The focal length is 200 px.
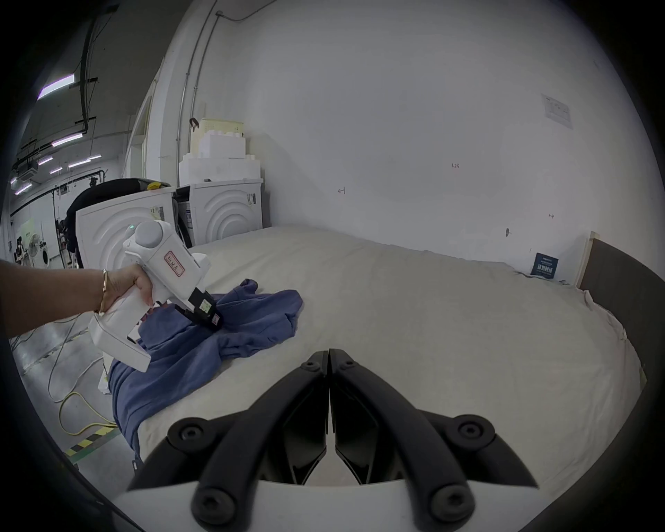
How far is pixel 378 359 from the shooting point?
310 mm

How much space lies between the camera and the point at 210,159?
2.981 ft

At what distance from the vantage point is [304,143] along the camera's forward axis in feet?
3.74

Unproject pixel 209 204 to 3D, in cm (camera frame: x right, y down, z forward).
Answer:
(-70.9, -35.4, 95.4)

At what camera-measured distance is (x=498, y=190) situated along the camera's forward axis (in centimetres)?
70.4

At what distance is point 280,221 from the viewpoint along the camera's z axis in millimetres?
1448

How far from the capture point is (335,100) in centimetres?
93.5

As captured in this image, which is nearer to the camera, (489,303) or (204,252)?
(489,303)

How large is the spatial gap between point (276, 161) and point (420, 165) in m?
1.00

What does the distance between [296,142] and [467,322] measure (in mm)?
1375

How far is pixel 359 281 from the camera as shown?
0.57m

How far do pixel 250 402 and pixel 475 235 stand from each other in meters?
1.11

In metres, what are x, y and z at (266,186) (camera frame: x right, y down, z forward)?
(-0.525, -0.630, 1.414)

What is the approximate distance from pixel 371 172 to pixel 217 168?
92.8 cm

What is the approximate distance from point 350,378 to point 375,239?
3.610ft

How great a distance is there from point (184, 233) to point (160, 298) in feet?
3.13

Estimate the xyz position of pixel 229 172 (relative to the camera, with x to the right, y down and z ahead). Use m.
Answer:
(-0.663, -0.604, 1.064)

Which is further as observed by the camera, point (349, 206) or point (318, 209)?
point (318, 209)

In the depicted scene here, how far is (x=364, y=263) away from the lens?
0.71 metres

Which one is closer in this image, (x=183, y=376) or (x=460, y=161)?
(x=183, y=376)

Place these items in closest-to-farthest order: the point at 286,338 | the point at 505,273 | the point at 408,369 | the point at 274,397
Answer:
the point at 274,397 < the point at 408,369 < the point at 286,338 < the point at 505,273

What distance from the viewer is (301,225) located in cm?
131.6

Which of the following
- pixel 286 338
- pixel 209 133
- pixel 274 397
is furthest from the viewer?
pixel 209 133
